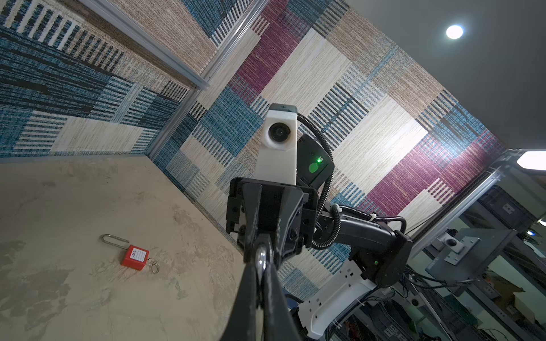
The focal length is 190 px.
Prompt: For this photo, is the spot at pixel [56, 47] or the spot at pixel [150, 111] closer to the camera?
Response: spot at pixel [56, 47]

Prompt: What distance separates the red padlock at [134, 256] from the spot at pixel [80, 292]? Answer in cm. No need to be exact.
Response: 10

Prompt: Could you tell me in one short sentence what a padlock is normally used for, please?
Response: It is used to fasten things such as gates, lockers or switches so that they can't be opened without a key or code.

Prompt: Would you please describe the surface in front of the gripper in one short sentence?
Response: It is a flat, beige surface with some darker, stain-like patches.

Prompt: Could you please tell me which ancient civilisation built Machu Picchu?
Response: The Inca

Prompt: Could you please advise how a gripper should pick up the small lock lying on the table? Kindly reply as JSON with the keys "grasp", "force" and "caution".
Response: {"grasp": "close the fingers on opposite sides of the lock's body", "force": "gentle but firm", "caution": "avoid pressing the fingertips hard into the table"}

Prompt: Find which of the spot at pixel [181, 213] and the red padlock at [134, 256] lies farther from the camera.
Response: spot at pixel [181, 213]

